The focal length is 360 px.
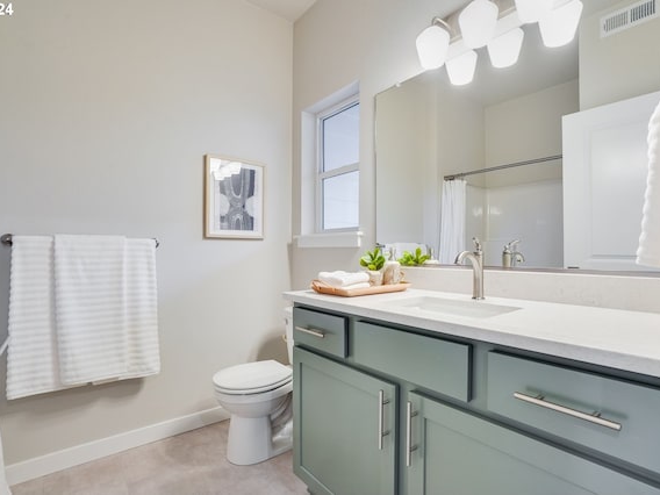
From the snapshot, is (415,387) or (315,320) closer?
(415,387)

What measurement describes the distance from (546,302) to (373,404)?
73 centimetres

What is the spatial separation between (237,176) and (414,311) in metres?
1.69

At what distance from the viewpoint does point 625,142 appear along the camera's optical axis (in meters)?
1.16

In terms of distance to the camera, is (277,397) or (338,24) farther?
(338,24)

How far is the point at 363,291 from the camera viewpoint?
1505 millimetres

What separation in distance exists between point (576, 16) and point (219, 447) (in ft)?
8.45

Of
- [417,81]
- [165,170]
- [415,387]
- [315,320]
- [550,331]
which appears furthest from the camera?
[165,170]

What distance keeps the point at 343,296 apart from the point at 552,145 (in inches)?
38.5

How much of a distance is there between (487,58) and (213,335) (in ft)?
7.02

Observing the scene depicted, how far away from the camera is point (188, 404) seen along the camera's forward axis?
7.32ft

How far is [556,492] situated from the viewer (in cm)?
78

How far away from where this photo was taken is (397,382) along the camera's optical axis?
113 cm

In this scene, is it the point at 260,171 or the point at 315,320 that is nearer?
the point at 315,320

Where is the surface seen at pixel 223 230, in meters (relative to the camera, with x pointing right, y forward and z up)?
(-0.69, 2.35, 0.11)

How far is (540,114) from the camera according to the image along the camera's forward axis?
138 centimetres

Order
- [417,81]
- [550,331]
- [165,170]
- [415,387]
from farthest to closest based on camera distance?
[165,170] → [417,81] → [415,387] → [550,331]

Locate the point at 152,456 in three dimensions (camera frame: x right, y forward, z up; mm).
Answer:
(-952, 1948, -1122)

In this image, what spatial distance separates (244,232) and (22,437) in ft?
5.00

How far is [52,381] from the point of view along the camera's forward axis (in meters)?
1.76

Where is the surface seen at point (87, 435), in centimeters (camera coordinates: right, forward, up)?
(-127, 191, -99)

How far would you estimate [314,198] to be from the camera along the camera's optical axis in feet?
8.72

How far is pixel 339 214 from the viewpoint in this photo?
8.15ft
